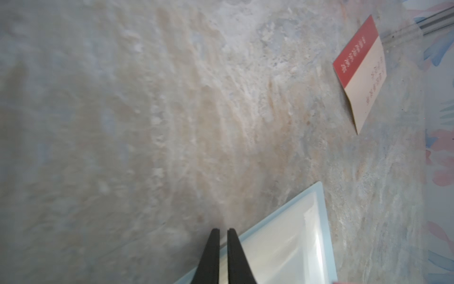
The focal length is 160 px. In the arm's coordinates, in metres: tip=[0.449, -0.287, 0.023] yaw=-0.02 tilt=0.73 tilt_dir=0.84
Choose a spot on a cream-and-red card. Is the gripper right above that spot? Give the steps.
Cream-and-red card: pixel (360, 66)
Spot straight below the gripper: (218, 230)
Error right in the picture ≈ 0.205 m
Error up in the picture ≈ 0.151 m
Picture right, in the arm's axes = (cos(yaw), sin(yaw)) = (cos(-0.02), sin(-0.02)) = (1.000, -0.020)
Picture up, in the arm's axes = (-sin(yaw), cos(yaw)) = (0.020, 1.000)
Move = error right × picture right + error up × picture up = 0.205 × (1.000, -0.020) + 0.151 × (0.020, 1.000) = (0.208, 0.147) m
New position = tip + move = (0.449, -0.287) + (0.208, 0.147) = (0.657, -0.140) m
Length of the move = √(0.208² + 0.147²) = 0.255 m
Lined up (within 0.02 m)? 0.255 ≥ 0.02, so no
